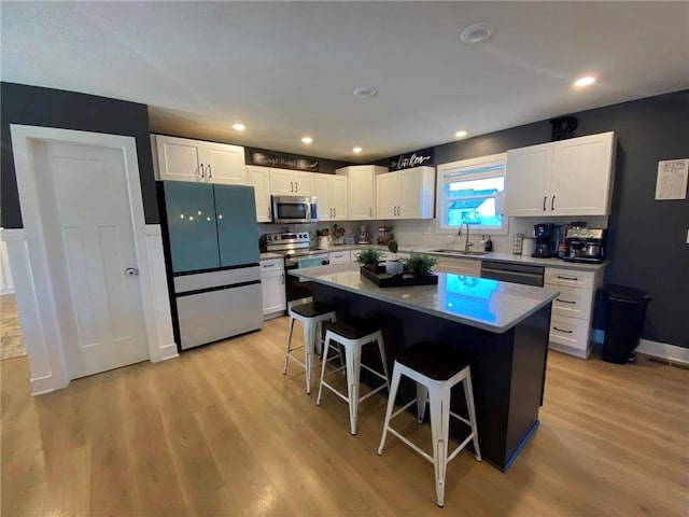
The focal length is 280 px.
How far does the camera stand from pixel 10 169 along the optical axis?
2.23m

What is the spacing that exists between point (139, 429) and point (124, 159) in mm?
2310

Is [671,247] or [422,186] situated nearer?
[671,247]

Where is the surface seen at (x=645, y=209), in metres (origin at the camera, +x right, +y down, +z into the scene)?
(2.98, -0.49, 2.79)

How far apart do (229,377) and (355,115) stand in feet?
9.58

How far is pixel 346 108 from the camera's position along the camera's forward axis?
2.80 meters

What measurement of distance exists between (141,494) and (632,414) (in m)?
3.22

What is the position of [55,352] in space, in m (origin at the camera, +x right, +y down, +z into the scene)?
(-2.56, 0.83, 2.48)

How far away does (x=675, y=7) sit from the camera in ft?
4.83

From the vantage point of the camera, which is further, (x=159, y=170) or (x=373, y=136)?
(x=373, y=136)

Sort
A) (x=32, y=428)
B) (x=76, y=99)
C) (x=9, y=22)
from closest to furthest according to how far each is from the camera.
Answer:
(x=9, y=22) → (x=32, y=428) → (x=76, y=99)

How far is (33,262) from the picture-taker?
2.34 m

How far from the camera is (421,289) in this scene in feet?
6.28

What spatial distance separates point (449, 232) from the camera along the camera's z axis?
444 centimetres

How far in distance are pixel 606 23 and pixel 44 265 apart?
4.34m

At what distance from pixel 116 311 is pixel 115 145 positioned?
157cm

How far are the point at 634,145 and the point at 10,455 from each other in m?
5.63

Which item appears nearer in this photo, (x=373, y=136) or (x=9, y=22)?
(x=9, y=22)

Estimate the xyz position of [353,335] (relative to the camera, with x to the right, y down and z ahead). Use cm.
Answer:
(6, 52, 188)

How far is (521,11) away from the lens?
58.9 inches

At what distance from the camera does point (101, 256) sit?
2656 millimetres

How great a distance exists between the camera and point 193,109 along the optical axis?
277 centimetres

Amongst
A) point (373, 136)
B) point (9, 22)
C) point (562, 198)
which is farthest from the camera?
point (373, 136)
